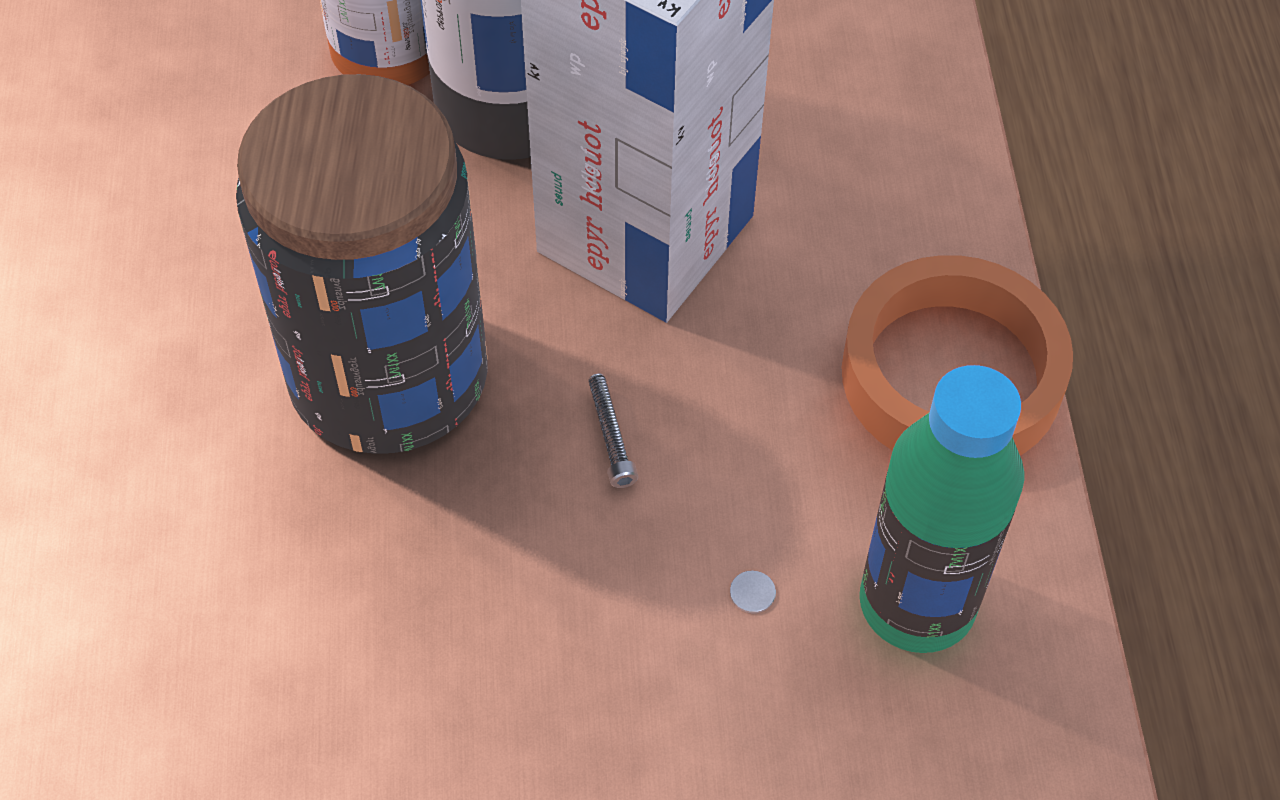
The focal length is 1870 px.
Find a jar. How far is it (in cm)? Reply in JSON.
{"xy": [365, 260], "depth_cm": 69.5}
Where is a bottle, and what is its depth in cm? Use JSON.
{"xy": [944, 513], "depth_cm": 66.9}
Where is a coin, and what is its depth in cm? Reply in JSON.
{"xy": [752, 591], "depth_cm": 77.3}
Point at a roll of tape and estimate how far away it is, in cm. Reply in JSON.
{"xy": [960, 291], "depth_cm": 84.4}
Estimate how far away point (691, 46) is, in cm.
70.8
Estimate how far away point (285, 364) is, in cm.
77.8
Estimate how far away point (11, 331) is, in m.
0.843
